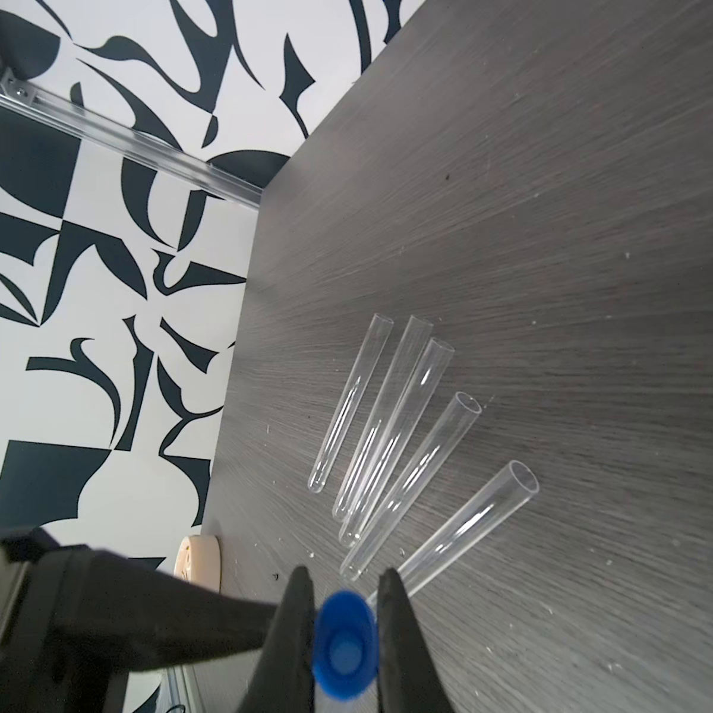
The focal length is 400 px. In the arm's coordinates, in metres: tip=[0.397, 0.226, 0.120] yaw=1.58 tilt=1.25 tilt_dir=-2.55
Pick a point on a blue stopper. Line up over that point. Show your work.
Blue stopper: at (343, 643)
Going straight down, the gripper lands at: (608, 583)
Offset right in the picture ≈ 0.006 m, ignoring height (the point only appears left of the landing spot because of the viewpoint)
Offset up in the picture ≈ -0.009 m
Picture right, in the arm's axes = (cos(yaw), sin(yaw)) = (cos(1.58), sin(1.58)) = (-0.009, 1.000)
Picture up, in the arm's axes = (-sin(yaw), cos(yaw)) = (-1.000, -0.009)
Move = offset right · picture right + offset up · picture up = 0.006 · (-0.009, 1.000) + (-0.009) · (-1.000, -0.009) = (0.009, 0.006) m
New position = tip + move = (0.397, 0.226) + (0.009, 0.006) = (0.406, 0.232) m
Length of the move = √(0.009² + 0.006²) = 0.011 m
Lined up already (within 0.02 m)? 0.011 < 0.02, so yes
